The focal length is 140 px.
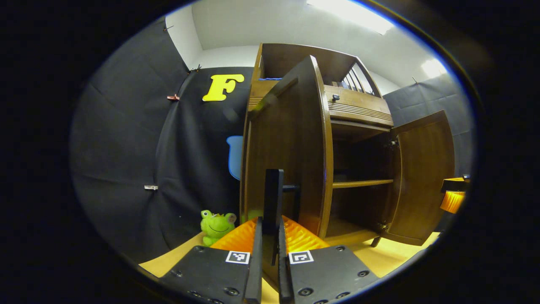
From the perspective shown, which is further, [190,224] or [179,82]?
[179,82]

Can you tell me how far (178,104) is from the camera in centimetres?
81.8

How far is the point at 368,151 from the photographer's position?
55.9cm

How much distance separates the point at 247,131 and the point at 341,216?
805 mm

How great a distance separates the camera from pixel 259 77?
50.9 centimetres

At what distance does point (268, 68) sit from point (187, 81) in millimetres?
737

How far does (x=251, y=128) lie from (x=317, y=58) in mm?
741

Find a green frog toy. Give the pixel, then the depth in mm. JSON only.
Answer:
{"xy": [216, 225], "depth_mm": 413}

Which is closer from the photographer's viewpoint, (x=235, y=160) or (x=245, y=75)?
(x=235, y=160)

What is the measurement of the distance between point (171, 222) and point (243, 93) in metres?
1.21

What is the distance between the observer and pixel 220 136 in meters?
0.85

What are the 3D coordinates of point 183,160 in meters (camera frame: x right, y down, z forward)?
(-0.563, 0.051, 0.774)

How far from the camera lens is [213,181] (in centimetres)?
80.1

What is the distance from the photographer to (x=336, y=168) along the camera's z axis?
714mm

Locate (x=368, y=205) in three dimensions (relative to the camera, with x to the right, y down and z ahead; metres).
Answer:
(0.515, 0.302, 0.504)

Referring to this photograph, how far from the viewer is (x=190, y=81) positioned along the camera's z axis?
2.906ft

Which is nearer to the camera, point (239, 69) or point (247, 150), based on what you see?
point (247, 150)

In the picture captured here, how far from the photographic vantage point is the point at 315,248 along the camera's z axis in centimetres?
6.8
